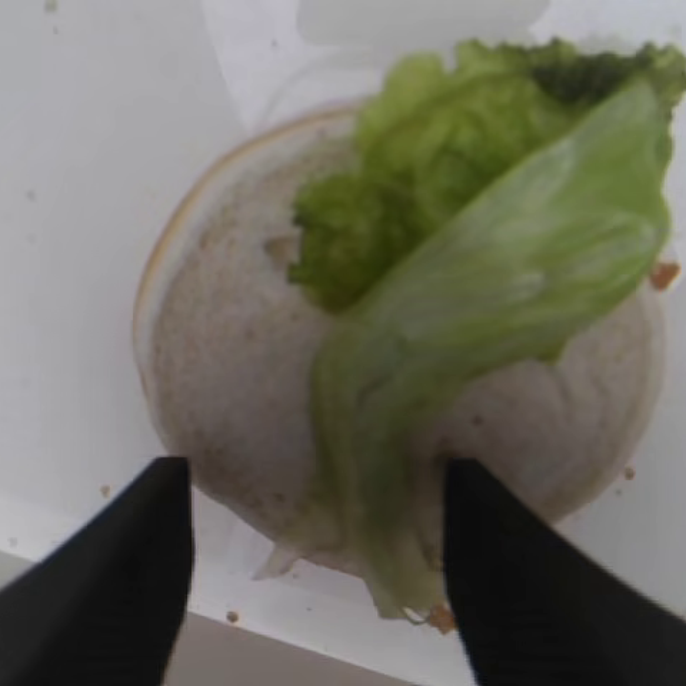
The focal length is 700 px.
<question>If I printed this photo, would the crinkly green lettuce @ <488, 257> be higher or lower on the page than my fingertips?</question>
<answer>In the photo, the crinkly green lettuce @ <488, 257> appears higher than the fingertips.</answer>
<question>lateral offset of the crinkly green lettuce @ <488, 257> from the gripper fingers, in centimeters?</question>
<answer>Roughly 2.3cm right.</answer>
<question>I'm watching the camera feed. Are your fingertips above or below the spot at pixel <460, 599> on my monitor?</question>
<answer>In the 2D image, the fingertips are above the spot at pixel <460, 599>.</answer>
